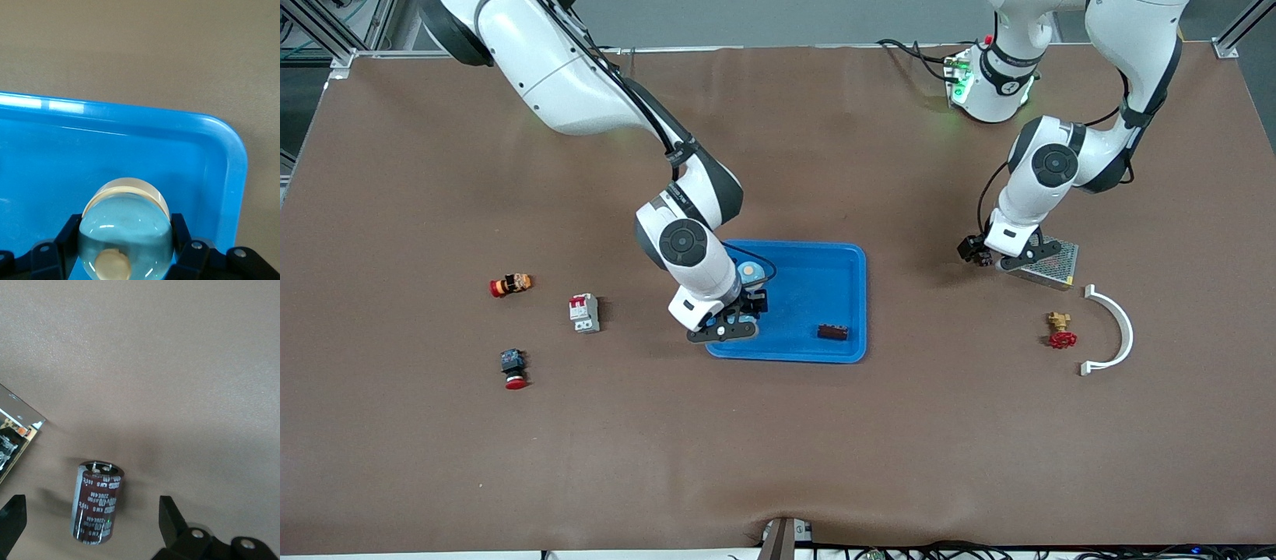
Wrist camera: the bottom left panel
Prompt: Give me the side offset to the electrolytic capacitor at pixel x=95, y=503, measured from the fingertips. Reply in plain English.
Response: For the electrolytic capacitor at pixel x=95, y=503: 0.003 metres to the right.

